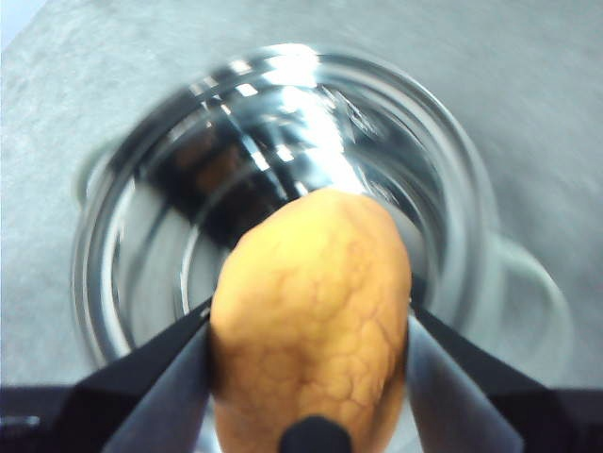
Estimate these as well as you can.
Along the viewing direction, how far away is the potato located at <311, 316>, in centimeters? 9.3 cm, roughly.
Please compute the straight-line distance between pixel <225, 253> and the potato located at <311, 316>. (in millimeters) That's roughly 263 mm.
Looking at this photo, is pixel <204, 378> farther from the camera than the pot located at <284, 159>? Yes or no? No
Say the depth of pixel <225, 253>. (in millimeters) It's 347 mm away.
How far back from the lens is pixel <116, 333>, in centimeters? Maybe 24.7 cm.
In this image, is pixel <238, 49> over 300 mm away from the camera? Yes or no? Yes
